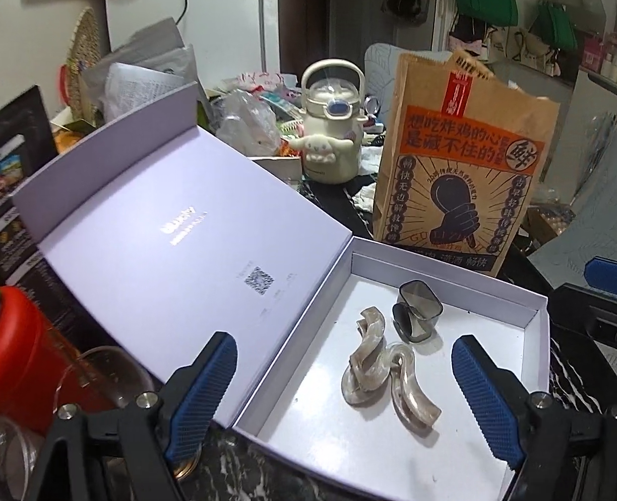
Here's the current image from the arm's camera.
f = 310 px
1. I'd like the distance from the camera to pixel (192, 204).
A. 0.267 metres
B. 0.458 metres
A
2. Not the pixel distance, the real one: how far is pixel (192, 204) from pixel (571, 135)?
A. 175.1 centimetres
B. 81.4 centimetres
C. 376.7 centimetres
A
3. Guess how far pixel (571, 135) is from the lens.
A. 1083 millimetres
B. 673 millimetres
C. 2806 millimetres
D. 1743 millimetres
A
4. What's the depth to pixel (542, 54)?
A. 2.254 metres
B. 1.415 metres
B
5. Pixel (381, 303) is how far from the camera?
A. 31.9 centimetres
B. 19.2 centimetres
A
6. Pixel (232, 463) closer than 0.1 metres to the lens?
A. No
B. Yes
A
